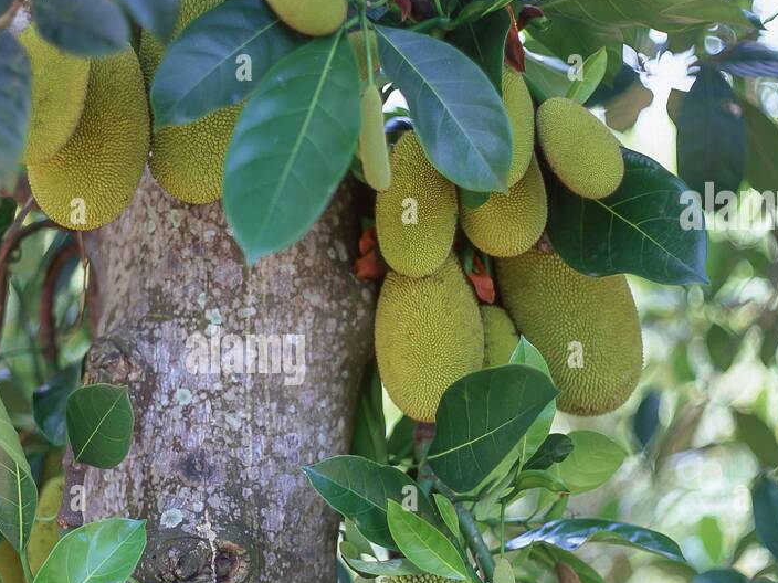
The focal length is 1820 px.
Q: closer one? the spot at pixel (611, 359) / the spot at pixel (108, 166)
Answer in JSON.
A: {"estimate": "spot at pixel (108, 166)"}
Q: Calculate the distance from the spot at pixel (611, 359) to the cluster of jackfruit at (525, 271). I need it in centimeters. Answer in JSON.
A: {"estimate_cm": 15}
Q: depth from camera for the cluster of jackfruit at (525, 271)
I need it in centimeters. Answer in JSON.
A: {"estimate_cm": 219}
Q: the spot at pixel (249, 297) further than 400 centimeters from cam
Answer in JSON.
A: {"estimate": false}
Q: how far away is the spot at pixel (269, 512) from the camera in this shot
I need it in centimeters. Answer in JSON.
A: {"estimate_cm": 203}
Q: Please compute the straight-line distance between the spot at pixel (269, 512) and the spot at pixel (249, 297). I need it in centimeters. Answer in JSON.
A: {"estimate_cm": 24}
